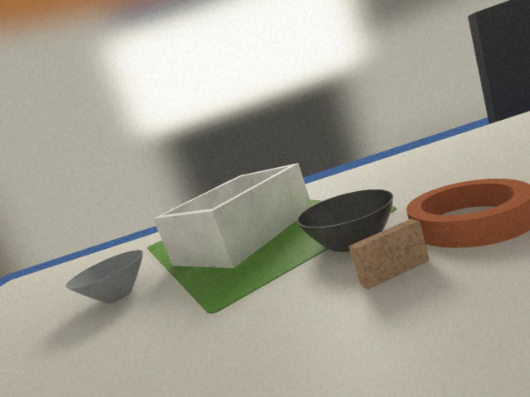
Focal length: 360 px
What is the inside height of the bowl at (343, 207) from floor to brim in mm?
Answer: 32
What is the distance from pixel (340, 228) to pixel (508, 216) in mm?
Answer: 130
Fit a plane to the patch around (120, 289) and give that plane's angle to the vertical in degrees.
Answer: 39
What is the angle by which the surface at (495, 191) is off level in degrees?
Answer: 90
